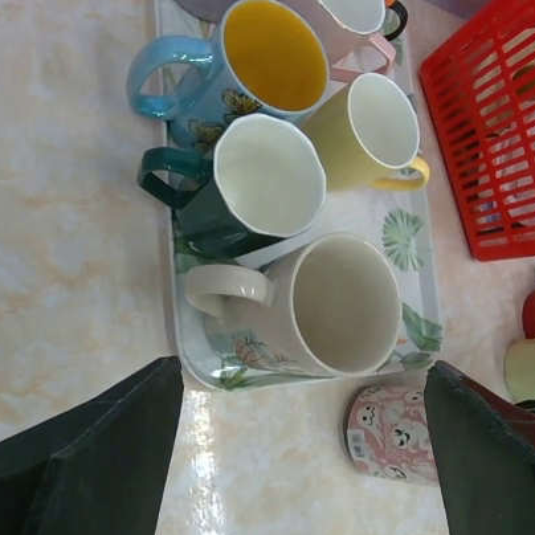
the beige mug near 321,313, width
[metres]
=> About 0.075 metres
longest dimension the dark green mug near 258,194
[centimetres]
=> About 11.0 centimetres
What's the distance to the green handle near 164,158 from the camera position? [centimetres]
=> About 31.4 centimetres
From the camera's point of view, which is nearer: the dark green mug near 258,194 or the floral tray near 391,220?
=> The dark green mug
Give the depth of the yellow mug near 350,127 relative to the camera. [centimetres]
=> About 39.7 centimetres
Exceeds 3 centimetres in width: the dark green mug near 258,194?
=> Yes
